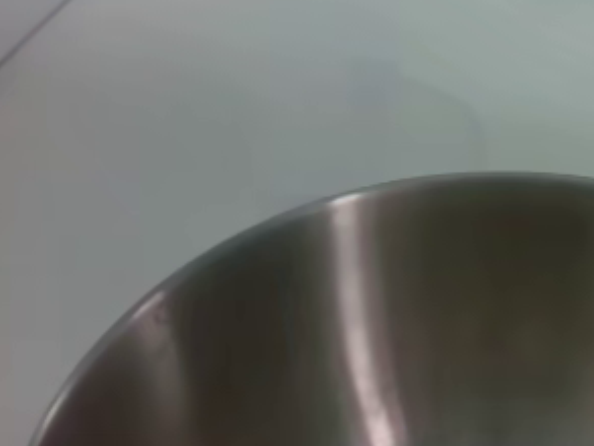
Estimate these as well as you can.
Operator: Are the camera and the bowl @ [520, 404] less than 0.3 meters apart?
1. No
2. Yes
Robot: 1
Operator: what depth is pixel [102, 280] at
1. 0.819 meters
2. 0.450 meters
Robot: 2
Operator: Tell me the distance between the camera and pixel [331, 185].
1. 0.314 meters
2. 0.481 meters
Robot: 2
Operator: Could you check which is nearer to the camera, pixel [327, 132] or pixel [566, 414]?
1. pixel [327, 132]
2. pixel [566, 414]
Robot: 2
